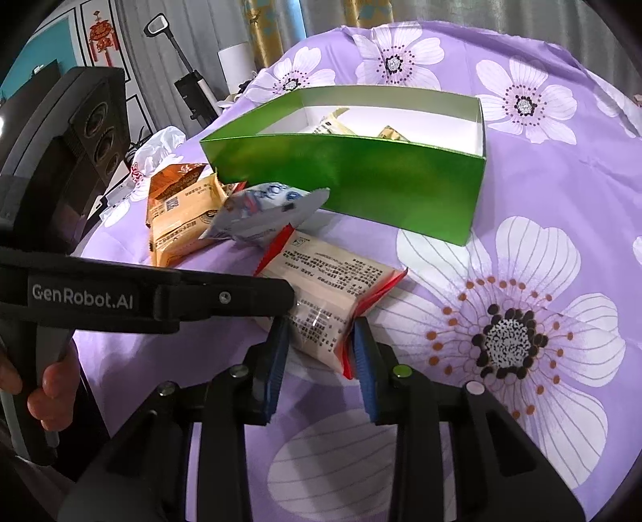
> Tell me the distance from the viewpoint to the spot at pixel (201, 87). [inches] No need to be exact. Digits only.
38
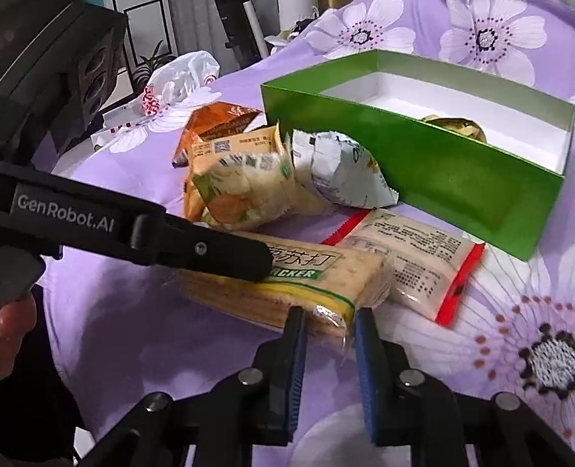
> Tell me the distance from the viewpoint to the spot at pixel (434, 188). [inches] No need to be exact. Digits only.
8
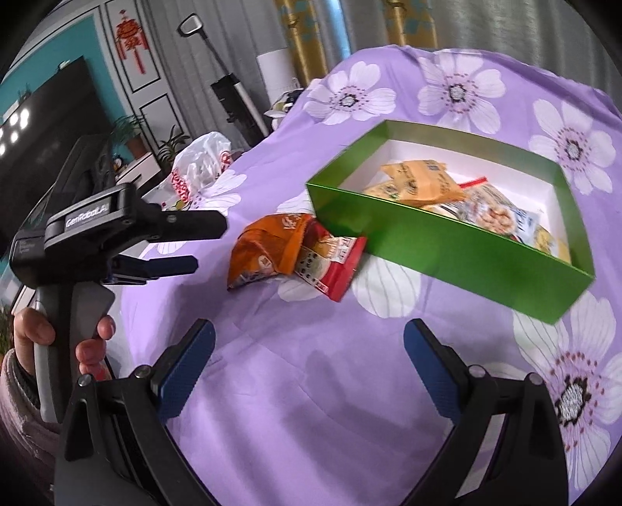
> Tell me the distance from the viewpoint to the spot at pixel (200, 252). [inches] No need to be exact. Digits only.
11
